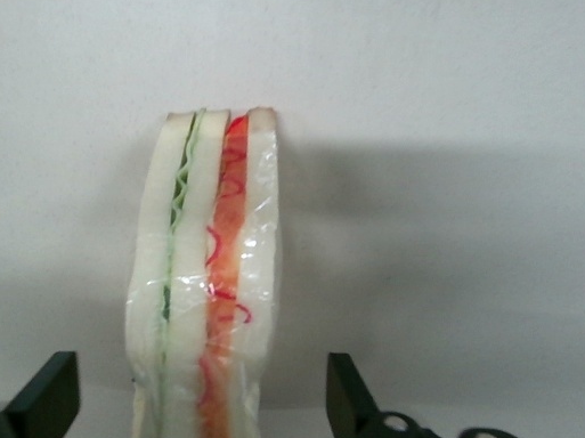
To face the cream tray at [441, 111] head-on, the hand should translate 9.6cm right and 9.3cm up.
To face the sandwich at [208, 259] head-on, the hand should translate 0.3cm right and 4.4cm up.
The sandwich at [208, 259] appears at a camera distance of 13.6cm.
